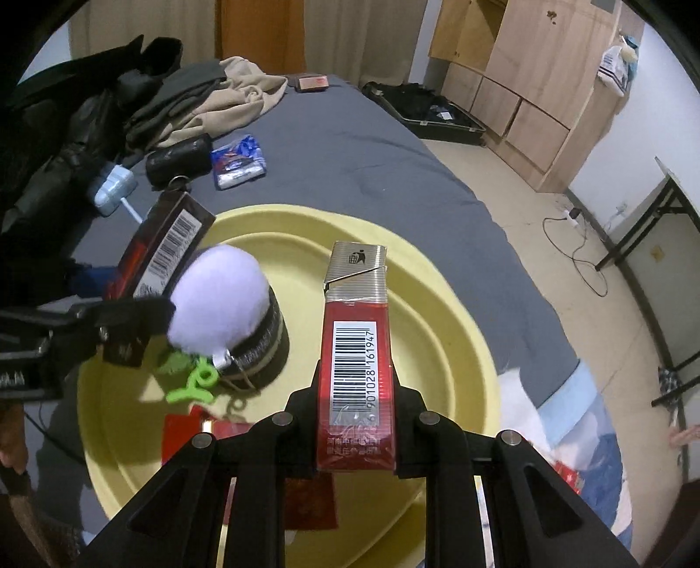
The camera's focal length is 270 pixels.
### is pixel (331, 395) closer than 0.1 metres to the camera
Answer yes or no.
yes

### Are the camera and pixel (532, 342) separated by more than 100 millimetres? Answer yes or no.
yes

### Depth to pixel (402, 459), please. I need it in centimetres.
About 7 centimetres.

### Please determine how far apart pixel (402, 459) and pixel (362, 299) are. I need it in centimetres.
About 6 centimetres, straight-line.

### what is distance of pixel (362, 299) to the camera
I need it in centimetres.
10 centimetres from the camera.

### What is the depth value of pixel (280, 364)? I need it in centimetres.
Somewhere near 17 centimetres.

